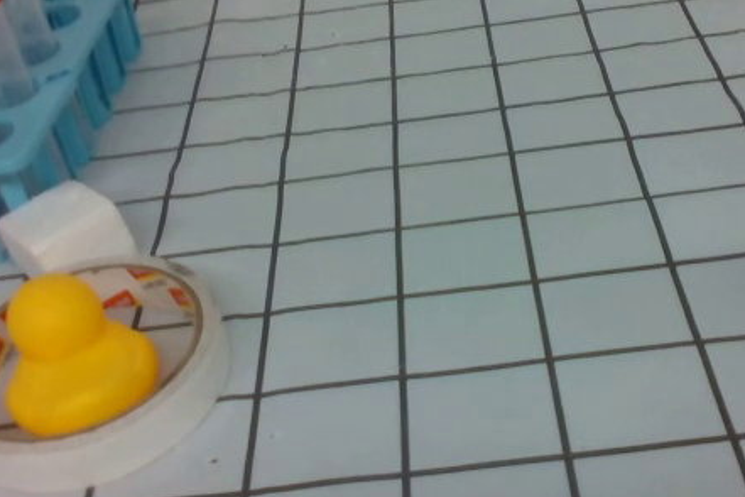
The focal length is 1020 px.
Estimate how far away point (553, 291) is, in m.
0.360
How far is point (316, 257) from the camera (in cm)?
38.6
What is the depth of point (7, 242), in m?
0.377
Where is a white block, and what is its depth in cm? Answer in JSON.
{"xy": [70, 223], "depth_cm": 37.0}
